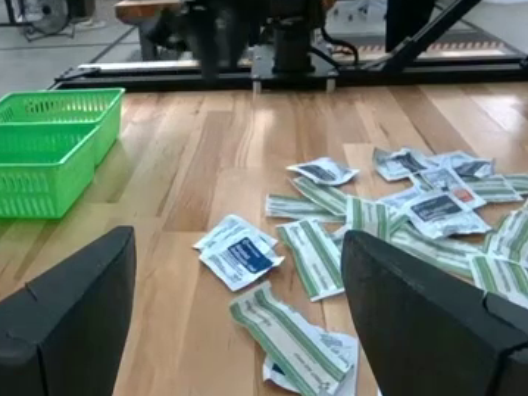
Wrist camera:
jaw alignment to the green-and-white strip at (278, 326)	right 3.6 cm / down 13.9 cm
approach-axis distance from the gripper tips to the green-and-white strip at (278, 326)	15.6 cm
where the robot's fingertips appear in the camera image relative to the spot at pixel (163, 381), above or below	above
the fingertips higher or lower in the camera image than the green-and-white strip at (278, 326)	higher
